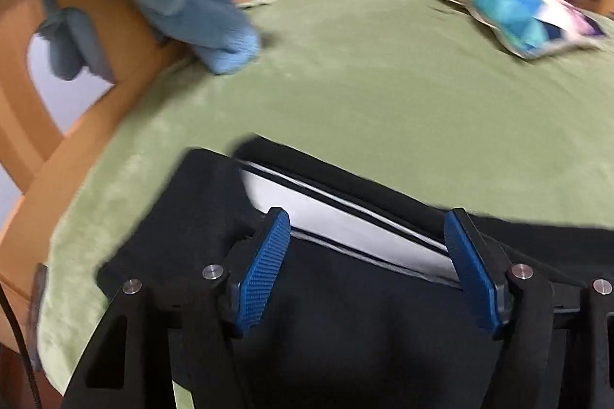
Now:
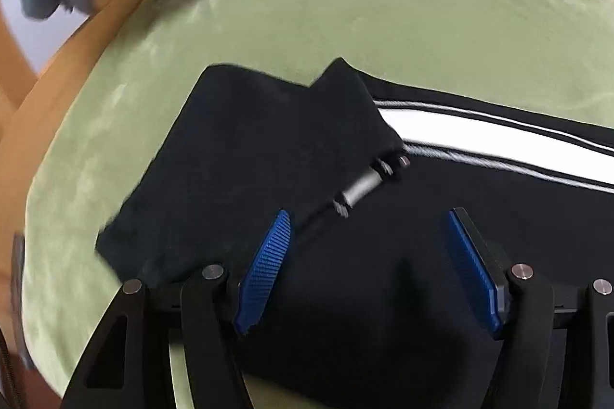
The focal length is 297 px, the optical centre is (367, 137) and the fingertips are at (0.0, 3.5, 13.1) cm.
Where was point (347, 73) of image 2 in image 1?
[322, 166]
